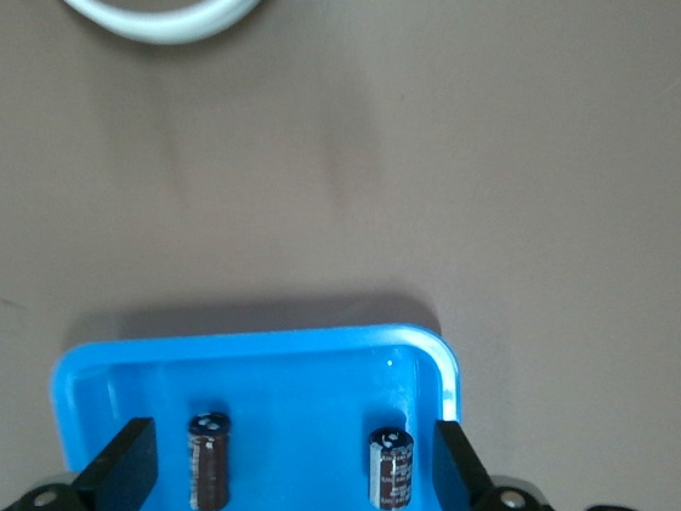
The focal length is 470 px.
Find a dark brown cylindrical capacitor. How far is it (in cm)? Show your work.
Location: (391, 444)
Opposite edges: (370, 469), (412, 469)
Size in the image = 412 − 370 = 42 px
True size ≈ 2.7 cm
Depth = focal length × true size ÷ size in the image = 470 × 2.7 ÷ 42 = 30.2 cm
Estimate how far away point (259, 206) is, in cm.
30.0
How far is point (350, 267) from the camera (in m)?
0.31
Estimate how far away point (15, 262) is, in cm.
31.5
